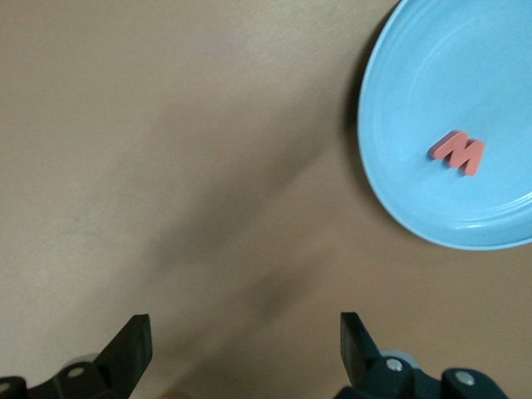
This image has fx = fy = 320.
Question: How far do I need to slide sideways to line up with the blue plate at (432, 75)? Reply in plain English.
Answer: Compared with the fingertips, the blue plate at (432, 75) sits off to the side by 12.1 cm right.

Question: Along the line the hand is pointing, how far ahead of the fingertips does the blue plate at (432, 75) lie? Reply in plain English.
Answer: Measured along the approach axis, the fingertips are short of the blue plate at (432, 75) by 6.2 cm.

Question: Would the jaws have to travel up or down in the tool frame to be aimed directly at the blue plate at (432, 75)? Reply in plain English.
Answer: For pointing at the blue plate at (432, 75), the required vertical shift in the end effector's frame is up.

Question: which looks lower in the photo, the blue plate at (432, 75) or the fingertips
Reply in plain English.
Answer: The fingertips are lower in the photo.

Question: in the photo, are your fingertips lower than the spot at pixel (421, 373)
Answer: No.

